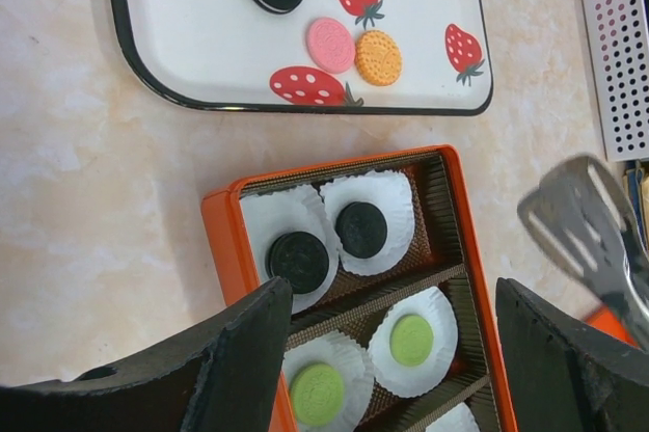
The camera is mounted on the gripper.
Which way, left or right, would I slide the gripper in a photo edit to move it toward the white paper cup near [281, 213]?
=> left
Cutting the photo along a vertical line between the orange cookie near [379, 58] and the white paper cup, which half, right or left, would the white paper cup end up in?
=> left
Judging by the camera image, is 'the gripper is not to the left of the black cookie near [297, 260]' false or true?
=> true
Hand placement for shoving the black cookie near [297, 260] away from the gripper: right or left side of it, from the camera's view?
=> right
